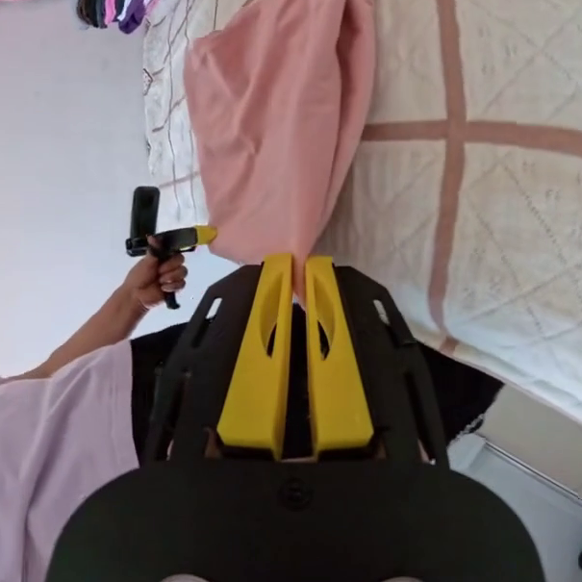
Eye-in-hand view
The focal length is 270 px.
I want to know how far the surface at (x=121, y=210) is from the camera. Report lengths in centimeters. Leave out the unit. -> 73.2
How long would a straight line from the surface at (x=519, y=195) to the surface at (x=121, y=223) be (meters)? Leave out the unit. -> 0.929
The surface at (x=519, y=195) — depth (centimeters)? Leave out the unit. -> 9.1
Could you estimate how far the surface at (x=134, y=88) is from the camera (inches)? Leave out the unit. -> 24.3
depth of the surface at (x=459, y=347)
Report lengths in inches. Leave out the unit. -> 6.7
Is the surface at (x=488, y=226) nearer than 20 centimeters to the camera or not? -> Yes.
